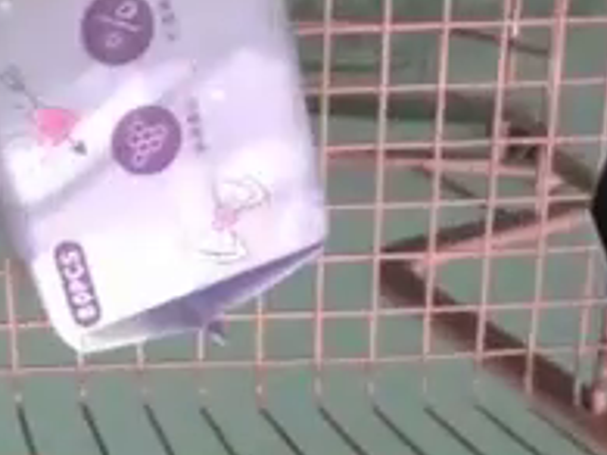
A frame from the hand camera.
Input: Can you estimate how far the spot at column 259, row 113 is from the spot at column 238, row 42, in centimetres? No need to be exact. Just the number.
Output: 2
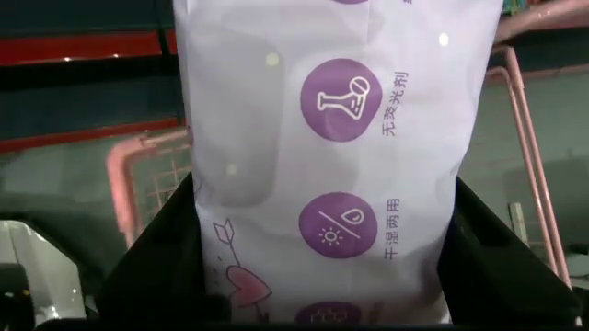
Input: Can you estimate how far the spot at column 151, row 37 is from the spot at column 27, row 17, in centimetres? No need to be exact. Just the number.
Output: 16
